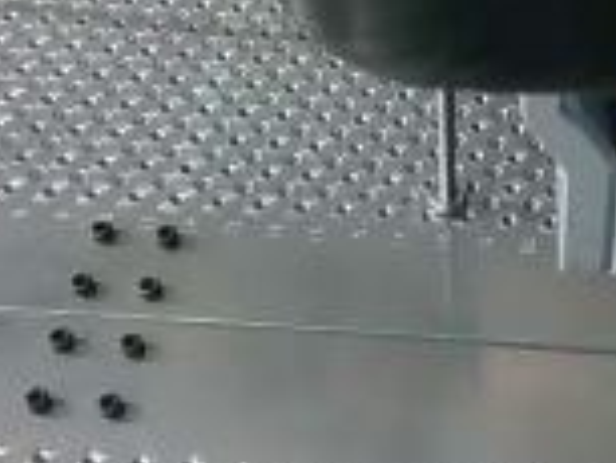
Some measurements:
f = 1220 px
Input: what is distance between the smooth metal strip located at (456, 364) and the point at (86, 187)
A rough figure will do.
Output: 21 centimeters.
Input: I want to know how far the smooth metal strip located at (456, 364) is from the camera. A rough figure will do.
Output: 53 centimeters.
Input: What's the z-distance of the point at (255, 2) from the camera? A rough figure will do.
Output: 69 centimeters.
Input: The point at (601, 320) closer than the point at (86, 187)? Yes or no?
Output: Yes.
